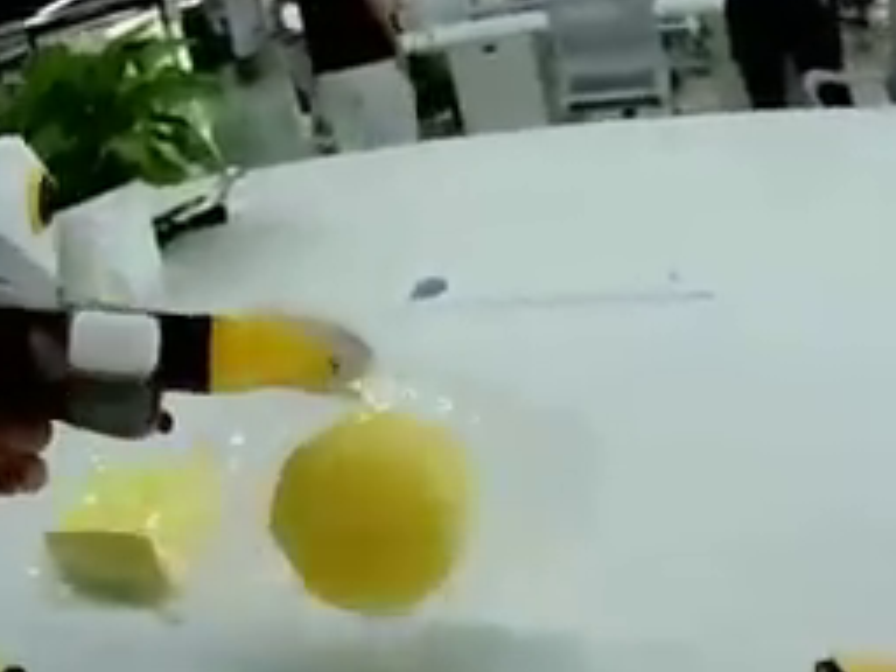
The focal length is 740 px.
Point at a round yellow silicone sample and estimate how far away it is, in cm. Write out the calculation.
Location: (372, 502)
Edges: (276, 487), (463, 534)
Apparent span = √((463 - 276)² + (534 - 487)²) = 193 px
Real span ≈ 7.1 cm
Distance from the camera = focal length × real span / apparent span = 740 × 7.1 / 193 = 27.2 cm
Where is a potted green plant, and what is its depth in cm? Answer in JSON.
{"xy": [110, 117], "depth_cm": 75.6}
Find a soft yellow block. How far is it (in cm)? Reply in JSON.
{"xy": [141, 523], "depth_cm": 36.5}
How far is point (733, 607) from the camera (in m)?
0.281
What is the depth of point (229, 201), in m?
1.171
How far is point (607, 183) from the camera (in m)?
0.809
